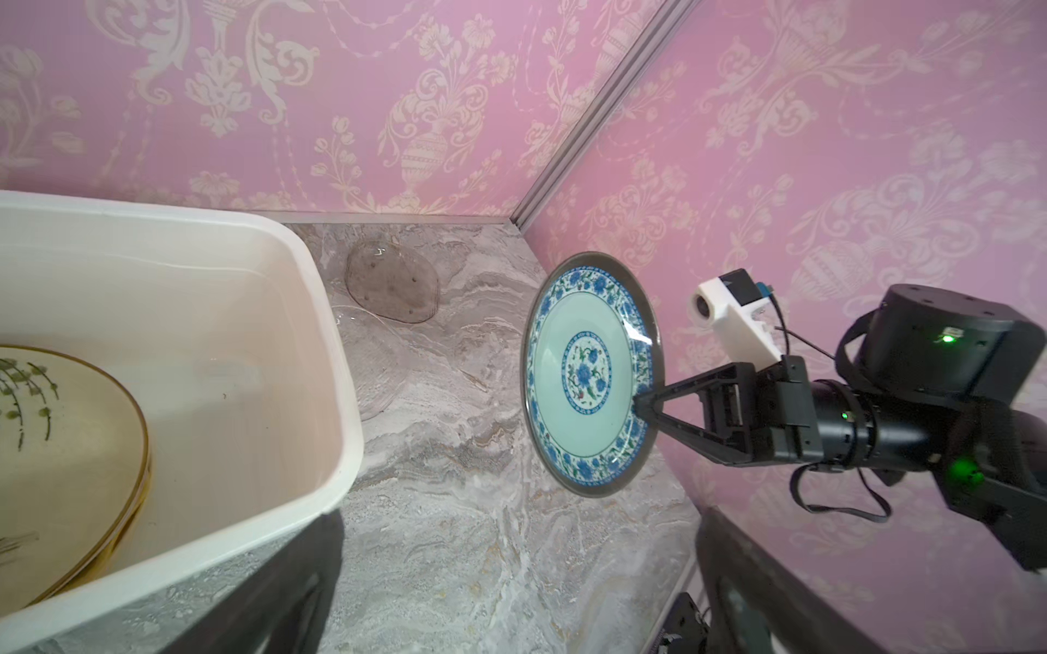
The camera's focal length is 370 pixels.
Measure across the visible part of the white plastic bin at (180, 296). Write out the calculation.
Physical size ≈ 23.3 cm
Edge pixels: (181, 208), (181, 579)
Size in pixels = 579 - 208 = 371 px
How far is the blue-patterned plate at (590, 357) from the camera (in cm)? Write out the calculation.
Physical size ≈ 11.1 cm
Edge pixels: (523, 377), (663, 371)
Size in pixels = sqrt((663 - 523)^2 + (377 - 371)^2) = 140 px
Distance from the camera = focal length * physical size / size in pixels = 370 * 11.1 / 140 = 29.3 cm
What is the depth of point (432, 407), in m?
0.502
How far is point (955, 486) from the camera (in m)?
0.239
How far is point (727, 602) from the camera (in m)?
0.083
